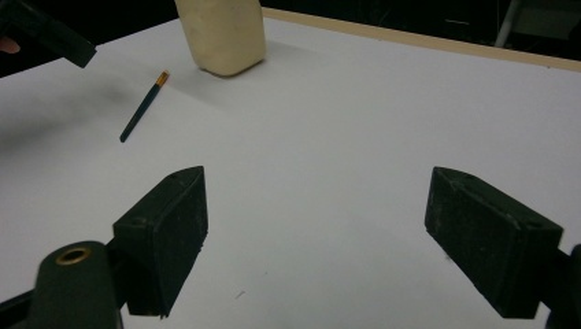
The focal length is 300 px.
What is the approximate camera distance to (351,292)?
16.6cm

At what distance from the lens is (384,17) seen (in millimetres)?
1885

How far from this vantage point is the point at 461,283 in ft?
0.537

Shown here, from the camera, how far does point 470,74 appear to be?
0.330 m

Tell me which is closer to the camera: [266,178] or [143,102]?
[266,178]

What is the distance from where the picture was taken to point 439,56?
0.370 metres

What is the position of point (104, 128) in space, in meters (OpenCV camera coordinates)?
(-0.199, -0.039, 0.319)

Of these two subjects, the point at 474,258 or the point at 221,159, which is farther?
the point at 221,159

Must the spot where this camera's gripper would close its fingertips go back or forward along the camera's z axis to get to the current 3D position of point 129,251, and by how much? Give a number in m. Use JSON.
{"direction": "back", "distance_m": 0.049}

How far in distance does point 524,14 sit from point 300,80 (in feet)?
4.907

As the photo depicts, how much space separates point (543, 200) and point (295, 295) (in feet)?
0.579

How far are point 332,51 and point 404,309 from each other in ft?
1.137

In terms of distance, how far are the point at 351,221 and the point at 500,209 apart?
0.135 metres

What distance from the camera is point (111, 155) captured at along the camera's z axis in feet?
0.924

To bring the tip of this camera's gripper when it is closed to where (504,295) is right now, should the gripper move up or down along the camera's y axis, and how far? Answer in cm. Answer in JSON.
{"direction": "down", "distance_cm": 2.4}

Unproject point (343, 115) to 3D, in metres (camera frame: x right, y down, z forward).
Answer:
(0.053, -0.048, 0.295)

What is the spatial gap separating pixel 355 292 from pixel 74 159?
11.00 inches

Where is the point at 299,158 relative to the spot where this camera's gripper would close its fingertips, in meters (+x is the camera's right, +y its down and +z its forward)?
(-0.001, -0.011, 0.141)

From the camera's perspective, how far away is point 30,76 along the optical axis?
44.8 centimetres

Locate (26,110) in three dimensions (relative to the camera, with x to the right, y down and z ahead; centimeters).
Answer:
(-32.5, -6.6, 36.5)

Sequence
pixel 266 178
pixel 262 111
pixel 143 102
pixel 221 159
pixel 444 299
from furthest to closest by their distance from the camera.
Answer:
1. pixel 143 102
2. pixel 262 111
3. pixel 221 159
4. pixel 266 178
5. pixel 444 299

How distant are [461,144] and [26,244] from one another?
0.341m

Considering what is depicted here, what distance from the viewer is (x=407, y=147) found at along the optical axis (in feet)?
0.824

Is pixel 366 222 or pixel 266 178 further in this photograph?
pixel 266 178

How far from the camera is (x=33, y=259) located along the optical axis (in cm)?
20.2

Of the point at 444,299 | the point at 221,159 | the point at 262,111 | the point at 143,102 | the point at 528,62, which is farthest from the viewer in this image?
the point at 528,62

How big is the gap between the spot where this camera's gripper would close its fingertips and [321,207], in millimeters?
104
